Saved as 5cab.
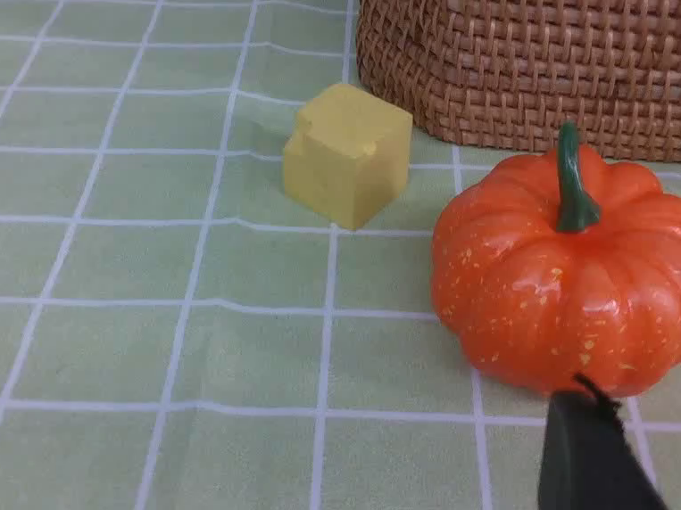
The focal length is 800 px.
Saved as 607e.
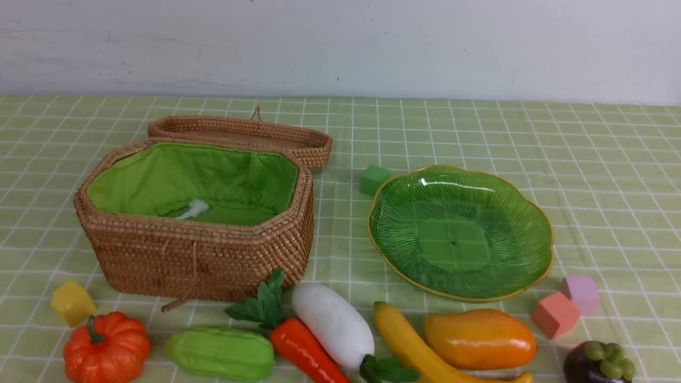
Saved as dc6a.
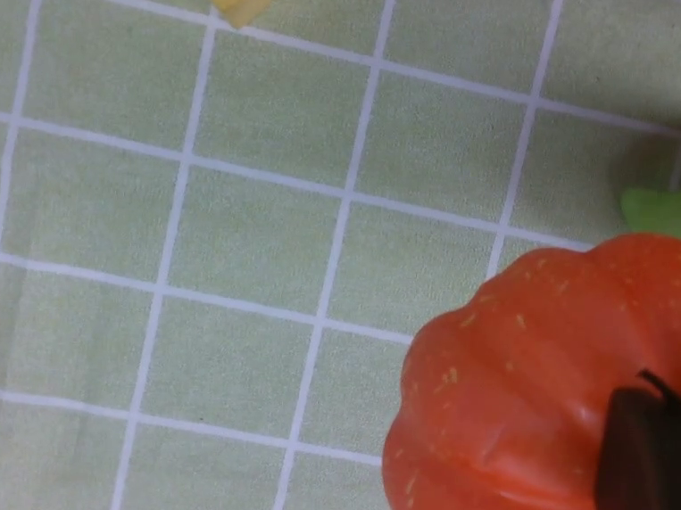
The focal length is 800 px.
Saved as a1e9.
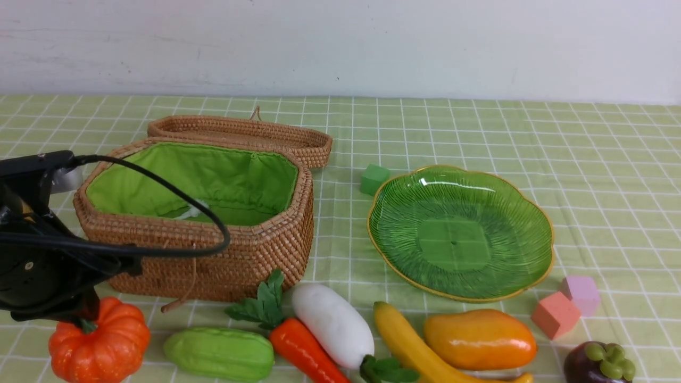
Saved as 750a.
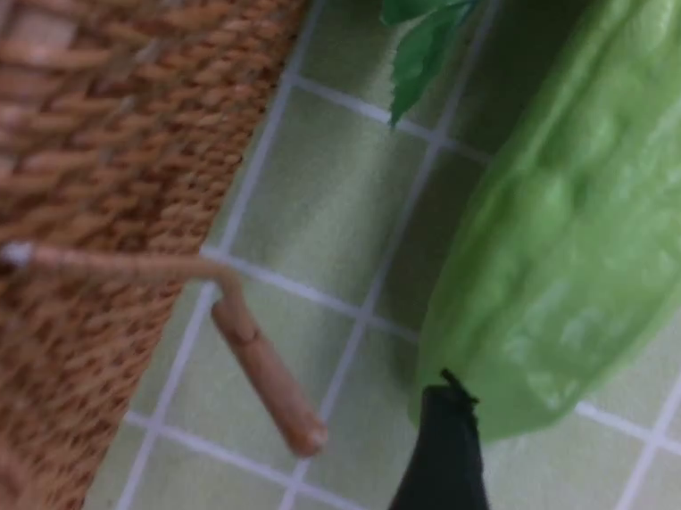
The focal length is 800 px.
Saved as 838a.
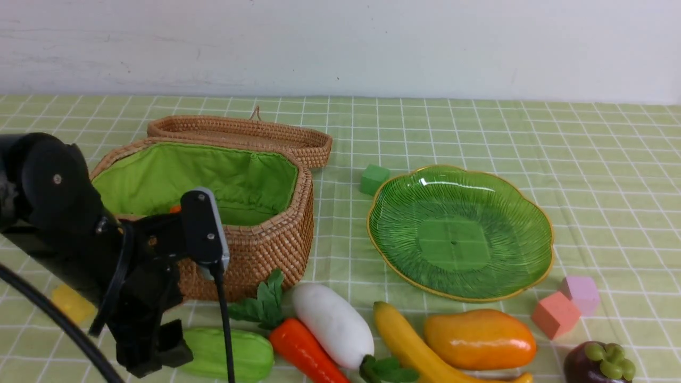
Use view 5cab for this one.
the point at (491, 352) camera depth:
23.1 cm
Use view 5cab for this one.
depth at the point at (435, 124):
33.5 cm
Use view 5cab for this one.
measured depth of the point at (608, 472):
8.9 cm
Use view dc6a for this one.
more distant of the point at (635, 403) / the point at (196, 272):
the point at (196, 272)
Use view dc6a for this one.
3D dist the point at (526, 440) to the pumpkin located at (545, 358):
1.2 cm
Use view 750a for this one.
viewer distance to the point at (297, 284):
20.1 cm
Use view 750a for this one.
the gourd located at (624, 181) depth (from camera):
14.7 cm
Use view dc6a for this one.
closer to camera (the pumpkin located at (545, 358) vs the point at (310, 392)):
the pumpkin located at (545, 358)
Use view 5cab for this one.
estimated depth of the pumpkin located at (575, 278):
22.1 cm
